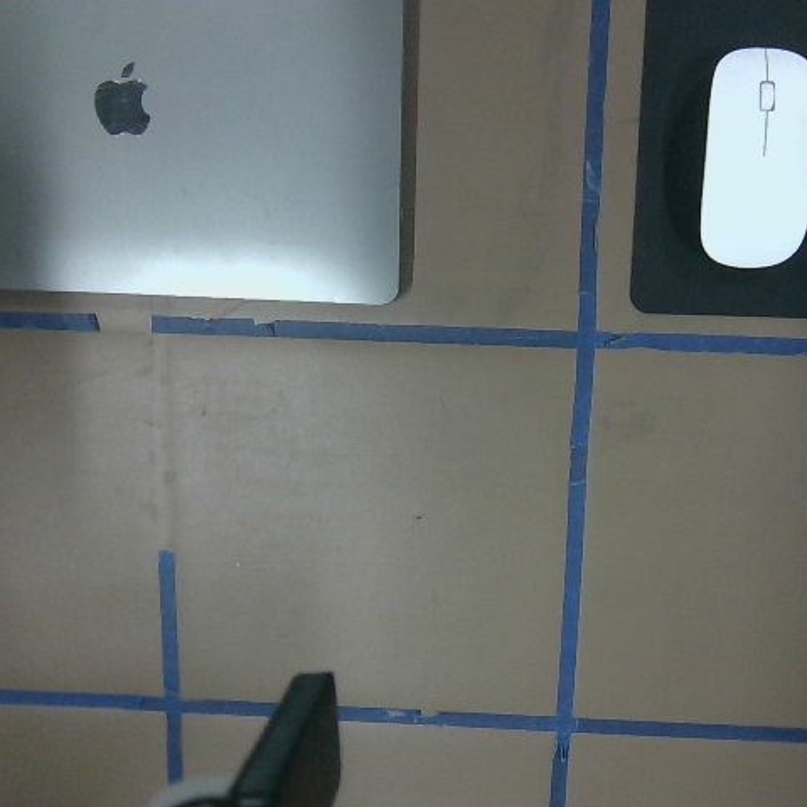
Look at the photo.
Projected onto the approach axis, the distance from the fingertips to the mouse comes to 262 millimeters.
Getting the TCP in line with the mouse takes 118 millimeters to the right and 163 millimeters up.
